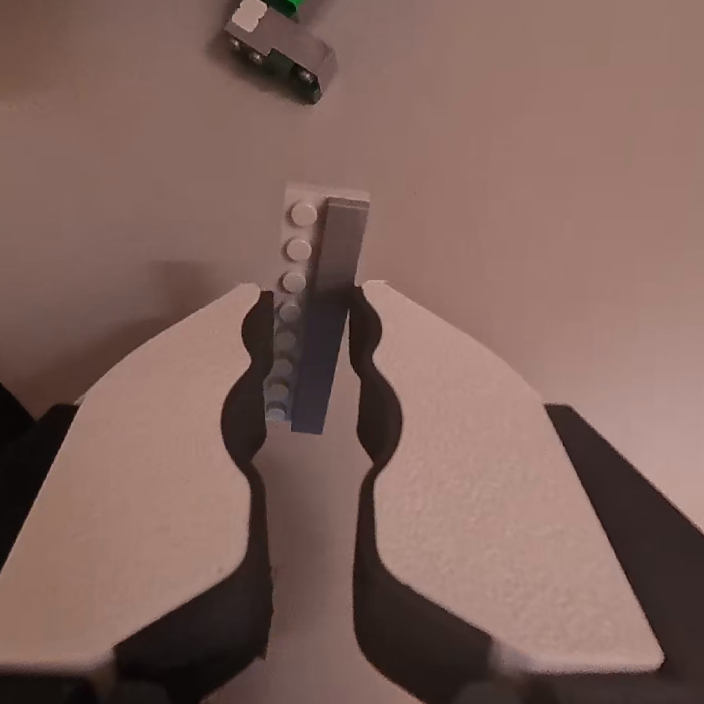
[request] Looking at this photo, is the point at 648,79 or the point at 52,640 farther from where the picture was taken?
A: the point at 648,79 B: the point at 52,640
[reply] A
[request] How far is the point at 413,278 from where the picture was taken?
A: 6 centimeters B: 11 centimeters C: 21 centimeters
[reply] C
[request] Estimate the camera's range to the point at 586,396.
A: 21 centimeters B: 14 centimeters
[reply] A
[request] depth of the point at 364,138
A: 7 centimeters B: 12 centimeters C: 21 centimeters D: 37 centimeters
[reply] C
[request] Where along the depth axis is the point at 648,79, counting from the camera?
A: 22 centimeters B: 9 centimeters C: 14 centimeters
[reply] A
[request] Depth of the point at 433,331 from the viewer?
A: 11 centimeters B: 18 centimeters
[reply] A
